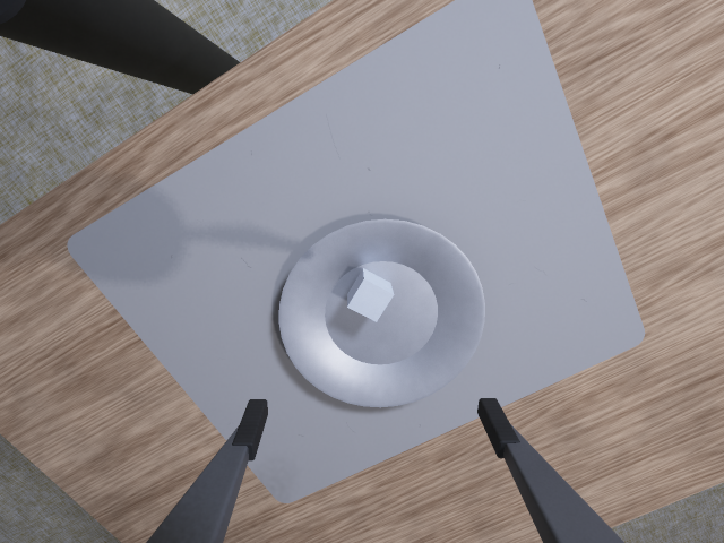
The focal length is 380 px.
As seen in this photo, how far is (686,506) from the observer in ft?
4.533

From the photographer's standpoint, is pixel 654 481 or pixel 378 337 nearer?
pixel 378 337

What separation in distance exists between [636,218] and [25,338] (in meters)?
0.566

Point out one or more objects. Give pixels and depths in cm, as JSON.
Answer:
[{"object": "plate", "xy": [408, 327], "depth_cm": 36.0}, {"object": "cube", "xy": [370, 295], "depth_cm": 31.7}]

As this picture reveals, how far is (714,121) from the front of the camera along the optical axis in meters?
0.313

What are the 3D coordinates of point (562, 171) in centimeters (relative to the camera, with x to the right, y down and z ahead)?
(16.8, -8.4, 32.2)

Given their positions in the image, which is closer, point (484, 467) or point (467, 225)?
point (467, 225)

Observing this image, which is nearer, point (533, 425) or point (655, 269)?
point (655, 269)

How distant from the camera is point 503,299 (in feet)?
1.173

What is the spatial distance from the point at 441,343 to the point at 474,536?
0.892 feet

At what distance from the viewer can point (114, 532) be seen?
43.8cm

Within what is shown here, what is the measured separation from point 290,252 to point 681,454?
0.478 metres

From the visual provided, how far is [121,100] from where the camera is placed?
909mm

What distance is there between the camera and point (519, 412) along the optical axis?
40.0cm

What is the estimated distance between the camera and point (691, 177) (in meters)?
0.327

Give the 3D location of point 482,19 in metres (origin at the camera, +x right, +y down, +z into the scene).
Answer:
(0.089, -0.187, 0.285)

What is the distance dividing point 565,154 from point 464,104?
95mm

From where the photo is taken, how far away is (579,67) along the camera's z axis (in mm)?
298
